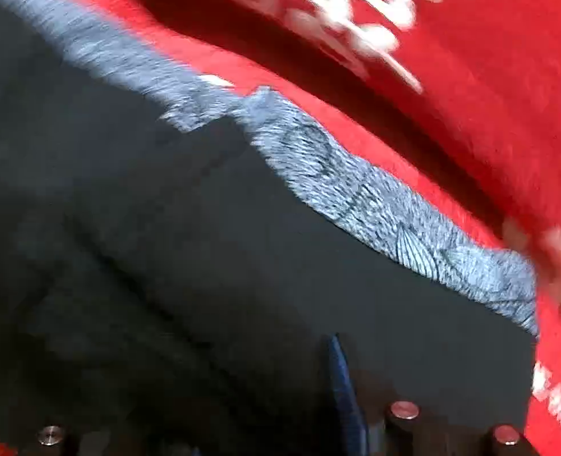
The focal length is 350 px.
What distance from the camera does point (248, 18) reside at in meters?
0.197

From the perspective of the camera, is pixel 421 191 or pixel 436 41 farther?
pixel 421 191

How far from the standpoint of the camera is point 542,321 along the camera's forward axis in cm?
27.2

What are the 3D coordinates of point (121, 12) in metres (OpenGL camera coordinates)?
(-0.115, 0.161, -0.206)

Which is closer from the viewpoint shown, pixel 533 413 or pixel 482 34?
pixel 482 34

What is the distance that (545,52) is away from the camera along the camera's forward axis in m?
0.161

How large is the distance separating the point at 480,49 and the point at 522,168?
0.293ft

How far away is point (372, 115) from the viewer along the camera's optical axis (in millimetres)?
233

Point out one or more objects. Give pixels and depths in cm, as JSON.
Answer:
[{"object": "red blanket", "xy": [540, 36], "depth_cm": 15.6}]

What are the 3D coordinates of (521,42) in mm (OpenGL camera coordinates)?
(153, 122, -163)

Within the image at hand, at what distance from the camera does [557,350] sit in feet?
0.888

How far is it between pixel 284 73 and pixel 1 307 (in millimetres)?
216

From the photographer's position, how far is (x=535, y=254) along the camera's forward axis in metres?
0.269

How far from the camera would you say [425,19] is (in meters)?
0.171

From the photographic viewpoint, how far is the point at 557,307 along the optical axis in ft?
0.992

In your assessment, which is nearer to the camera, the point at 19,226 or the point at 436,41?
the point at 19,226

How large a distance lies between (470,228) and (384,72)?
14.4cm

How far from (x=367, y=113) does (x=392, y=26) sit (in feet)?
0.227
